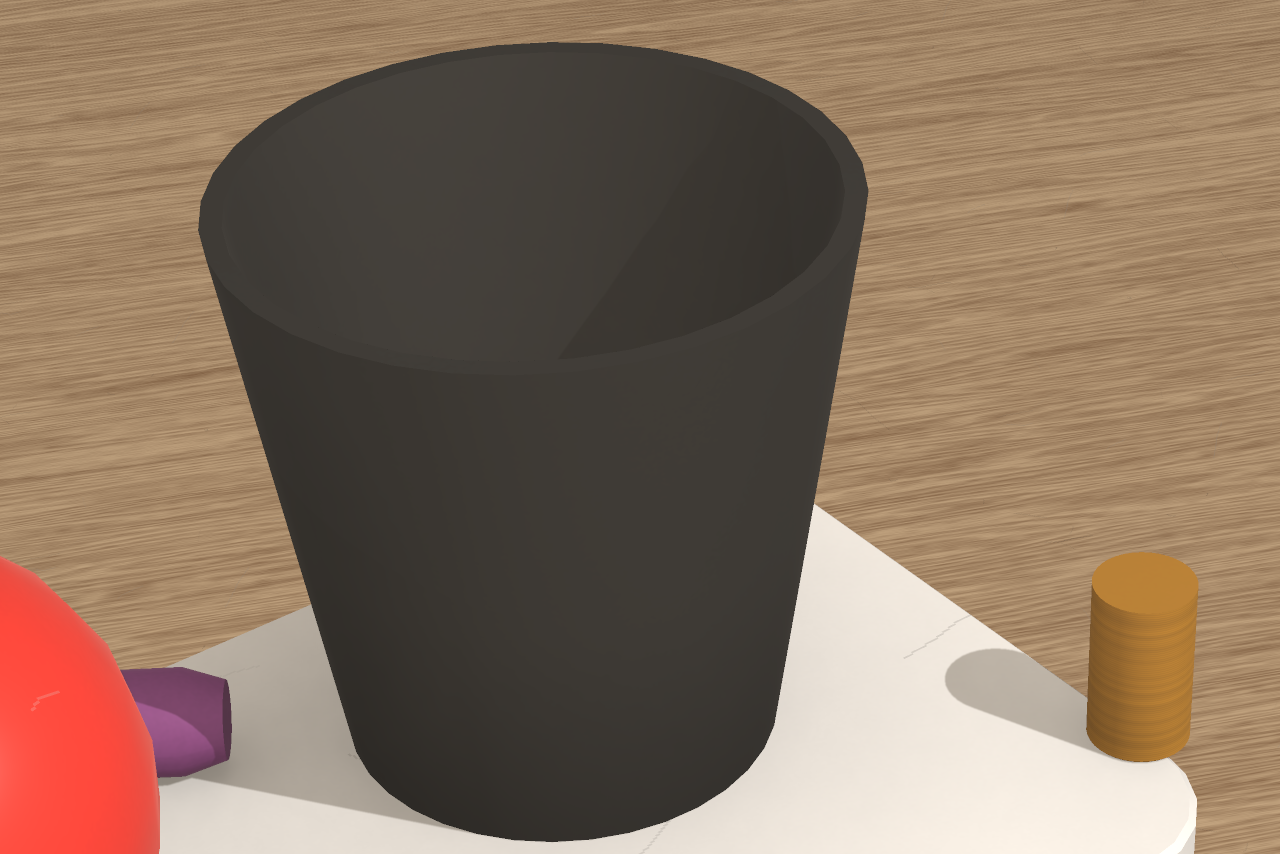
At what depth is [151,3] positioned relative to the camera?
3.429 metres

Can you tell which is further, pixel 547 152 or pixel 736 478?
pixel 547 152

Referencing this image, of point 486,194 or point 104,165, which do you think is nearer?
point 486,194

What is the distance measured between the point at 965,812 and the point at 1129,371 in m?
2.367

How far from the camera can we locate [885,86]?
324.0 cm

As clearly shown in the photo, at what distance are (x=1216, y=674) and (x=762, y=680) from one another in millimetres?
2056

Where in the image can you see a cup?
[557,504]

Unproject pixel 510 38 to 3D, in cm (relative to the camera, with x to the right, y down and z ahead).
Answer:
(-11.8, -35.3, 334.3)

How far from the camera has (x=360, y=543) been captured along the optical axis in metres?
0.466

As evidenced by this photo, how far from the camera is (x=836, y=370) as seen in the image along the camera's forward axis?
477 mm

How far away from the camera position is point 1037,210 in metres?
3.048

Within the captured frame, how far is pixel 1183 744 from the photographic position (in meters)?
0.504

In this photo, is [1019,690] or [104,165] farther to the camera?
[104,165]

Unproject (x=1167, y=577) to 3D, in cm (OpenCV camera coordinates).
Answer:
(7.1, 2.0, 49.5)

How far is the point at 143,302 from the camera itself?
2.975 metres

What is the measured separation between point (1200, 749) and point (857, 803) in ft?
6.504

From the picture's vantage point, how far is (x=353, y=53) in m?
3.329

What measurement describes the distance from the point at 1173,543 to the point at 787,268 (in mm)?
2178
